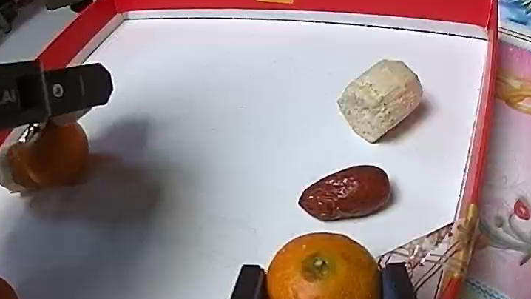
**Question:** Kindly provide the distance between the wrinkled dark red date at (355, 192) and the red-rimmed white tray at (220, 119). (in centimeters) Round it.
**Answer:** About 8 centimetres.

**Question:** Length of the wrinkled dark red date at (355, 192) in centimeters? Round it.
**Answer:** About 3 centimetres.

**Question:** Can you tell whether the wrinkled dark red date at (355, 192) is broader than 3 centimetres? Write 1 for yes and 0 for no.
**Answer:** 0

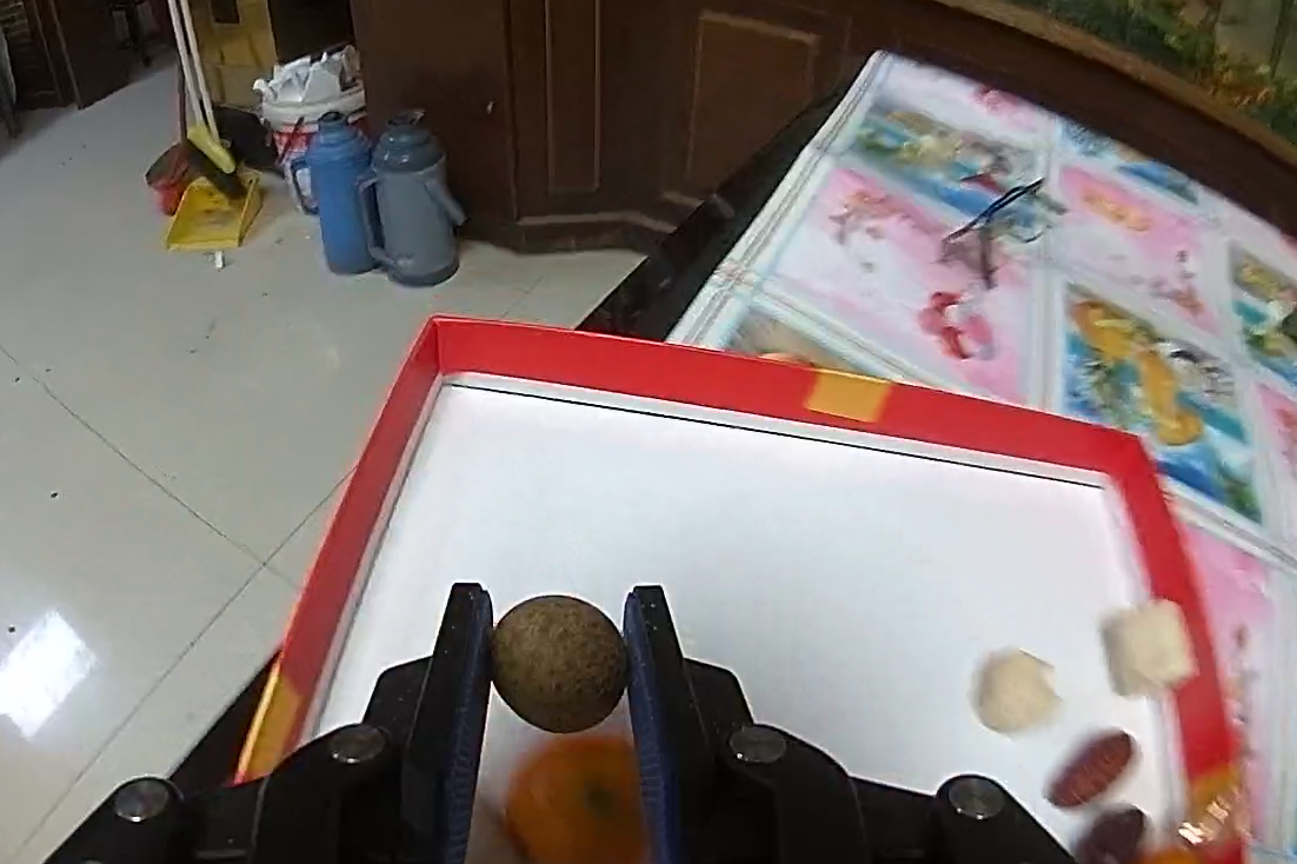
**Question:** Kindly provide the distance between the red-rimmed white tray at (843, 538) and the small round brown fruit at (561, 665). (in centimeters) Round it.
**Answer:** About 12 centimetres.

